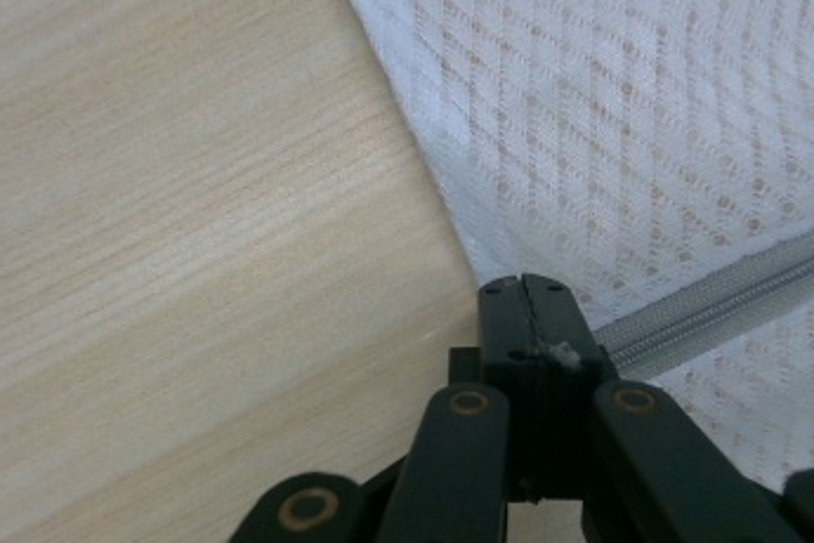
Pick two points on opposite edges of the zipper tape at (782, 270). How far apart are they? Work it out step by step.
Actual size ≈ 1.4 cm
Opposite edges: (785, 241), (811, 294)
Size in pixels = √((811 - 785)² + (294 - 241)²) = 59 px
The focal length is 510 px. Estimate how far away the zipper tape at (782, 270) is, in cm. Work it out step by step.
Depth = focal length × actual size / size in pixels = 510 × 1.4 / 59 = 12.1 cm
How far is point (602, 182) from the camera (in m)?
0.117
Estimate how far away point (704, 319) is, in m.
0.118
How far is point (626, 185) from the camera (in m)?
0.118
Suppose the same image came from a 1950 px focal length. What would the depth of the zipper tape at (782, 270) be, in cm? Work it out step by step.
Depth = focal length × actual size / size in pixels = 1950 × 1.4 / 59 = 46.3 cm
